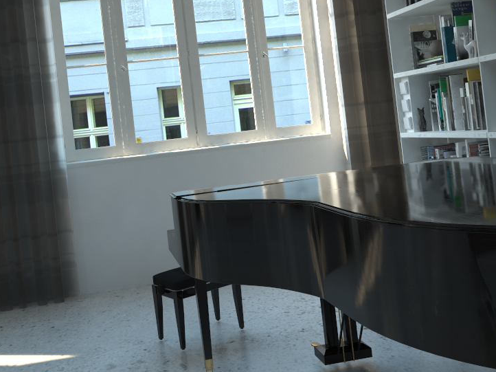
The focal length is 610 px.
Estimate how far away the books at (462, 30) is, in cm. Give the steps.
Endpoints: (461, 1), (465, 58)
Actual size ≈ 31.6 cm
Apparent size = √((465 - 461)² + (58 - 1)²) = 57 px
Distance from the camera = focal length · actual size / apparent size = 610 · 31.6 / 57 = 338.2 cm
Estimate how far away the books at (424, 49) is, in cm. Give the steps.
Endpoints: (418, 30), (418, 67)
Actual size ≈ 23.1 cm
Apparent size = 67 - 30 = 37 px
Distance from the camera = focal length · actual size / apparent size = 610 · 23.1 / 37 = 380.8 cm
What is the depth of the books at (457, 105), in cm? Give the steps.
Endpoints: (456, 74), (456, 130)
Actual size ≈ 30.8 cm
Apparent size = 130 - 74 = 56 px
Distance from the camera = focal length · actual size / apparent size = 610 · 30.8 / 56 = 335.5 cm
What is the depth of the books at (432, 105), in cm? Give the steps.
Endpoints: (400, 103), (452, 103)
Actual size ≈ 32.1 cm
Apparent size = 452 - 400 = 52 px
Distance from the camera = focal length · actual size / apparent size = 610 · 32.1 / 52 = 376.6 cm
